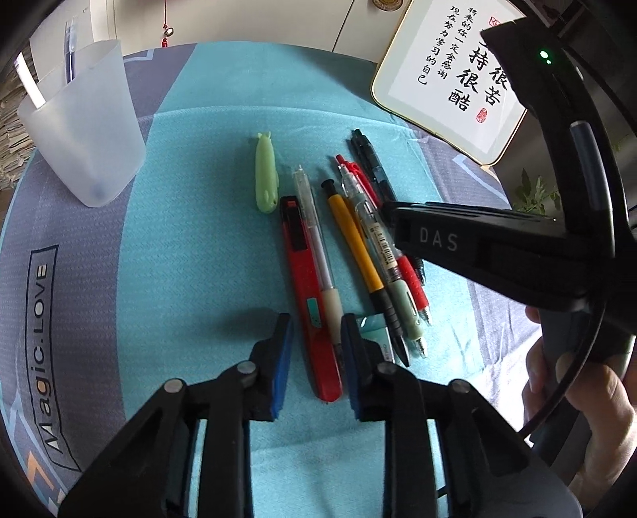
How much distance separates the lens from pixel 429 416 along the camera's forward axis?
0.06 m

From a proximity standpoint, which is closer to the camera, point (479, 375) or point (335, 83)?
point (479, 375)

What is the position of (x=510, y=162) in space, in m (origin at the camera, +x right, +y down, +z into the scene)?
(0.589, -0.303, 0.538)

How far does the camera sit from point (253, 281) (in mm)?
133

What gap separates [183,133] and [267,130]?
0.07m

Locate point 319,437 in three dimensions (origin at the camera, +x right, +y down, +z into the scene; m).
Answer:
(0.000, 0.099, 0.111)

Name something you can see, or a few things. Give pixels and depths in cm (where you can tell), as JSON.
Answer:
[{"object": "red pen", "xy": [410, 275], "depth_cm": 15.4}, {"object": "yellow pen", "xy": [354, 243], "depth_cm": 15.3}, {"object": "blue pen", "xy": [69, 51]}, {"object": "teal eraser", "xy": [374, 330], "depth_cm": 13.3}, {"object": "clear white-grip pen", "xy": [314, 243]}, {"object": "pale green pen", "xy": [402, 303], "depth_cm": 14.5}]

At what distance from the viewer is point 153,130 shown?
144 millimetres

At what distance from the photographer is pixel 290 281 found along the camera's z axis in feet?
0.46

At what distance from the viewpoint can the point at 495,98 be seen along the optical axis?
0.614ft

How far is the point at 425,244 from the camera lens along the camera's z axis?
8.1cm

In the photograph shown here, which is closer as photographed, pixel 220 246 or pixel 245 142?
pixel 220 246

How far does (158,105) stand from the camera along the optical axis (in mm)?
153

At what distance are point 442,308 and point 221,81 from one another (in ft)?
0.94

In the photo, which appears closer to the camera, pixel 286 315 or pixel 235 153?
pixel 286 315

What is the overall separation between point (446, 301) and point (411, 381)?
11.7 centimetres

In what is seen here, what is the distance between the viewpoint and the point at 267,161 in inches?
5.87

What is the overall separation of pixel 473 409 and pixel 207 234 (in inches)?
5.96
